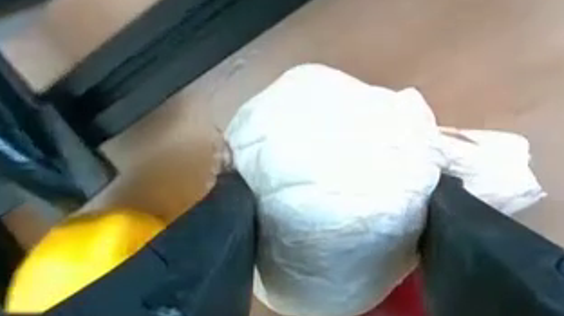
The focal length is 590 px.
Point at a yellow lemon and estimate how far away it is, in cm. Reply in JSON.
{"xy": [84, 248], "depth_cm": 13.8}
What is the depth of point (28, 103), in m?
0.137
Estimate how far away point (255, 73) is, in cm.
14.7
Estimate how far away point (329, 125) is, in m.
0.100
